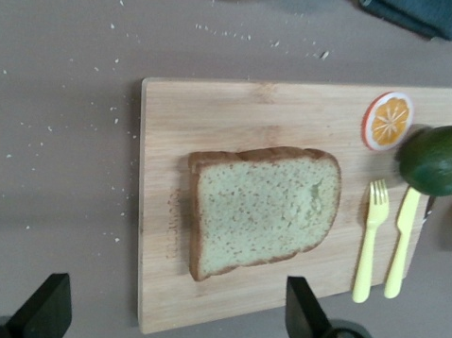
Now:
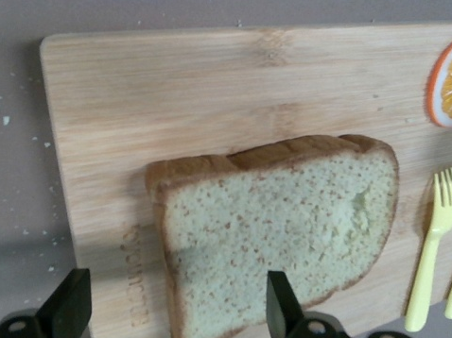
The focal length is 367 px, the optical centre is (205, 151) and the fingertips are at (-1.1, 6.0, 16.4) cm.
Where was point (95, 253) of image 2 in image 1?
[152, 203]
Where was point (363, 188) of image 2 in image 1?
[317, 182]
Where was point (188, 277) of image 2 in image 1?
[206, 223]
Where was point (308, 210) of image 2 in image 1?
[281, 191]
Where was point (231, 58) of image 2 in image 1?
[241, 97]
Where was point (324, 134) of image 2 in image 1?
[295, 146]
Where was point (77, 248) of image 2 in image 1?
[143, 199]
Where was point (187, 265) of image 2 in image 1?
[207, 215]
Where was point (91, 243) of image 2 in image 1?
[152, 196]
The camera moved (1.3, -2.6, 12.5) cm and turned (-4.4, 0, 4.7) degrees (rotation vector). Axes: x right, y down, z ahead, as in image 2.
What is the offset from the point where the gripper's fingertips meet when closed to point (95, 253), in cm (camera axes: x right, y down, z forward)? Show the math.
Same point in image 1: (152, 203)
Lens distortion: small
Without the rotation = (152, 203) rotated by (4.4, 0, -4.7) degrees = (156, 179)
Parallax in y = 179 - 253 = -74 px
Pixels from centre = 179 - 151 = 28 px
Depth = (focal length * move down - pixels from centre * move ahead) / parallax = (367 * (-2.6) - 28 * 12.5) / (-74) = (-954.2 - 350) / (-74) = -1304.2 / (-74) = 17.6 cm
Right of the camera = (x - centre x) * depth / focal length = (95 - 205) * 17.6 / 367 = -5.3 cm
Down from the camera = (y - centre y) * depth / focal length = (253 - 151) * 17.6 / 367 = 4.9 cm
Offset = (right, down, depth) - fingertips = (-5.3, 4.9, 17.6) - (-1.1, 6.0, 16.4) = (-4.2, -1.1, 1.2) cm
Between the fingers? maybe
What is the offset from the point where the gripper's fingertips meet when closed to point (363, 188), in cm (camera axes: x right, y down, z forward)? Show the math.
Same point in image 1: (317, 182)
Lens distortion: small
Without the rotation = (317, 182) rotated by (4.4, 0, -4.7) degrees = (318, 145)
Parallax in x = 318 - 363 = -45 px
Pixels from centre = 318 - 205 = 113 px
Depth = (focal length * move right - pixels from centre * move ahead) / parallax = (367 * 1.3 - 113 * 12.5) / (-45) = (477.1 - 1412.5) / (-45) = -935.4 / (-45) = 20.8 cm
Right of the camera = (x - centre x) * depth / focal length = (363 - 205) * 20.8 / 367 = 9.0 cm
Down from the camera = (y - centre y) * depth / focal length = (188 - 151) * 20.8 / 367 = 2.1 cm
Offset = (right, down, depth) - fingertips = (9.0, 2.1, 20.8) - (-1.1, 6.0, 16.4) = (10.1, -3.9, 4.4) cm
Between the fingers? no
